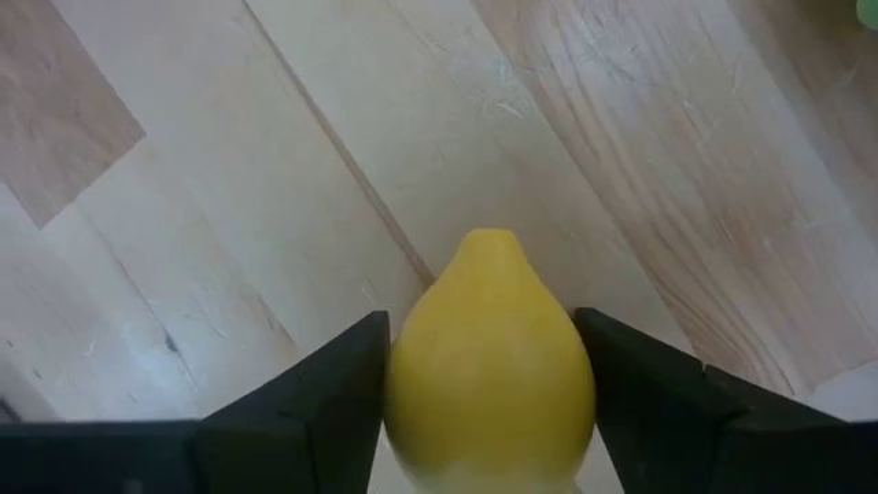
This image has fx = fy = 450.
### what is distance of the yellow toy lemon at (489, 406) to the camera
3.0 inches

